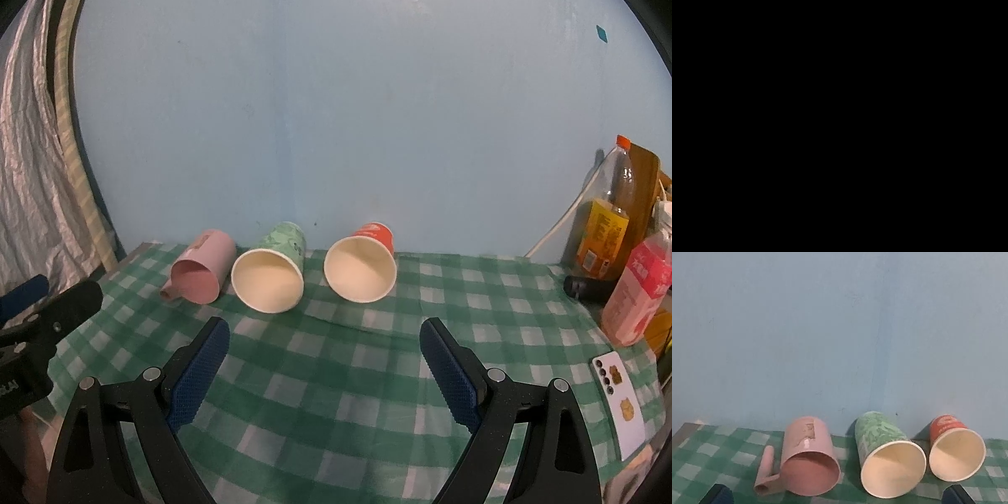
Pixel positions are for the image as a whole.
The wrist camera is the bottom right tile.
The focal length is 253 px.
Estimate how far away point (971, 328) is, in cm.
35.5
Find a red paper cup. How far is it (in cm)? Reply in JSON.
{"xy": [955, 454], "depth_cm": 39.1}
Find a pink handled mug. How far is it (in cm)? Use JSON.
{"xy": [807, 464], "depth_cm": 34.6}
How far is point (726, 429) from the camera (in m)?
0.44
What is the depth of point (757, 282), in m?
0.34
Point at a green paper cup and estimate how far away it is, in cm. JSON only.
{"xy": [889, 464], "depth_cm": 35.8}
